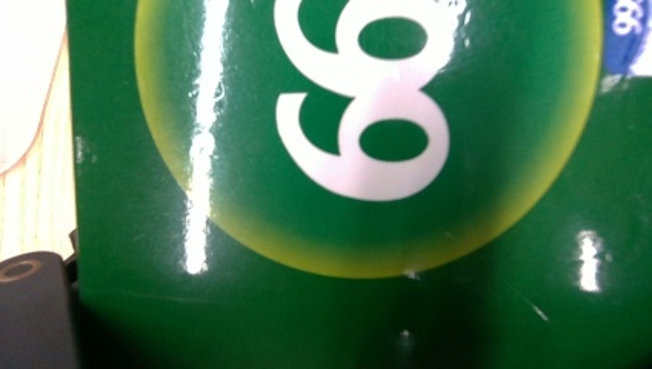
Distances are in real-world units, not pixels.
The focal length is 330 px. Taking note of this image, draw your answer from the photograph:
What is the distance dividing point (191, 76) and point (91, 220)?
2.5cm

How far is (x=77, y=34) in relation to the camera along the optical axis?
4.4 cm

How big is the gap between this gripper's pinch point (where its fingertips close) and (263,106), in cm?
7.2

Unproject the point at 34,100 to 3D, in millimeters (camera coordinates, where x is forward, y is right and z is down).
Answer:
(121, -106, -31)

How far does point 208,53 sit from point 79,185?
0.086 ft

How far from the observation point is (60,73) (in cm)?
12.1

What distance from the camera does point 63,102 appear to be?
0.121m

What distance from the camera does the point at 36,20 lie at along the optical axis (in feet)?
0.389

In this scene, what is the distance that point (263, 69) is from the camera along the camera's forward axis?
0.043 metres

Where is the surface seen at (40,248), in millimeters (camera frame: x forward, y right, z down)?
(124, -107, 24)

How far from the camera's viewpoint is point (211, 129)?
0.044 metres

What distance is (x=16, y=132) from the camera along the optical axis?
0.122 metres

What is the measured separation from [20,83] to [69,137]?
0.026 metres

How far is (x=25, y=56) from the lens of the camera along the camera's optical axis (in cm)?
12.0

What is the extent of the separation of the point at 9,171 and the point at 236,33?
0.134 metres

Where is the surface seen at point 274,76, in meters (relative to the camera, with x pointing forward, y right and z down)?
(0.043, -0.007, -0.014)

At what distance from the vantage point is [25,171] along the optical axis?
0.123 m

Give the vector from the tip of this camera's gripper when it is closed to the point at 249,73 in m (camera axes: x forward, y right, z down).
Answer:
(-0.069, -0.020, -0.016)
